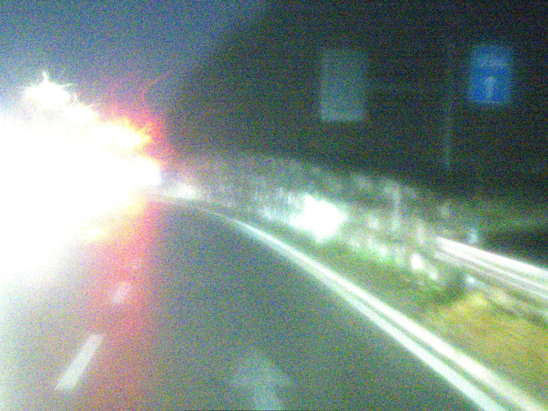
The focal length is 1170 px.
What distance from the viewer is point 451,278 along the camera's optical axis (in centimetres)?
1496

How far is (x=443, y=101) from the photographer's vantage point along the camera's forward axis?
1319 cm

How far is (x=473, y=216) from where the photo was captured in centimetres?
1512

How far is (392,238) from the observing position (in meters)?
20.1

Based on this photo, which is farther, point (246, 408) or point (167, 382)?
point (167, 382)

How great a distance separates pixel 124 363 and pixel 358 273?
8.21m

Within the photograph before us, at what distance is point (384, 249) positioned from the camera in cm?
2071

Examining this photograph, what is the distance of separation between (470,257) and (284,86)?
167 ft

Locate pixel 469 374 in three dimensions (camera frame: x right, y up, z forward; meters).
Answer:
(1.51, -1.30, 9.10)

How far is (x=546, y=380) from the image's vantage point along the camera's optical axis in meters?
8.04

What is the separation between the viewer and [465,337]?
1035 centimetres

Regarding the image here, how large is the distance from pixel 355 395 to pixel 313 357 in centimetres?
159

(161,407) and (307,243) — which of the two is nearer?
(161,407)

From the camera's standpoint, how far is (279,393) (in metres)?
8.38

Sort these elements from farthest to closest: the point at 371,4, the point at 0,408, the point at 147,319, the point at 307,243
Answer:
the point at 371,4, the point at 307,243, the point at 147,319, the point at 0,408

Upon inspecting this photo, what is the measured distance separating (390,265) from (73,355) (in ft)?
29.7

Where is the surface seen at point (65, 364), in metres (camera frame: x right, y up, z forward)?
(-1.65, -1.25, 9.27)

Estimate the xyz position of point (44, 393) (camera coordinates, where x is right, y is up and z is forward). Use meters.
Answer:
(-1.58, -1.29, 8.07)

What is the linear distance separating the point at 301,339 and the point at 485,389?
2694 mm

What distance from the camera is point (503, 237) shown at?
48.5 feet

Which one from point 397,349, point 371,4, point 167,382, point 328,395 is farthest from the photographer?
point 371,4

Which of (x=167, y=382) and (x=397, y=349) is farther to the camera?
(x=397, y=349)

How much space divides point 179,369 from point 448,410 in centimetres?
236
